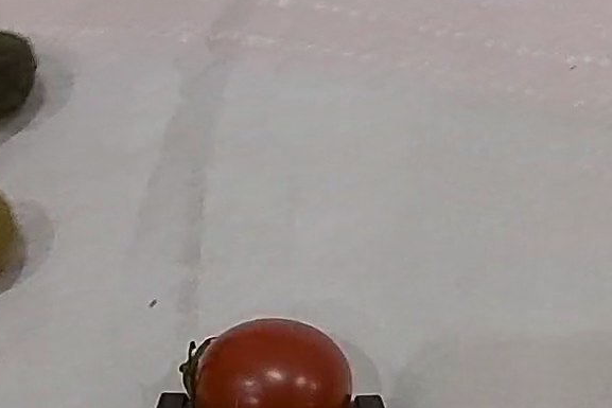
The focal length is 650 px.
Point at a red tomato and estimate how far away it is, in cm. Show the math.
Pixel: (269, 387)
Edges: (195, 406), (350, 377)
Apparent size = √((350 - 195)² + (406 - 377)²) = 158 px
Actual size ≈ 2.8 cm
Depth = focal length × actual size / apparent size = 650 × 2.8 / 158 = 11.5 cm
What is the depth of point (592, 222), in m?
0.16
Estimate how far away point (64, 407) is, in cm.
13.0
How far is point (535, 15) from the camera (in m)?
0.20
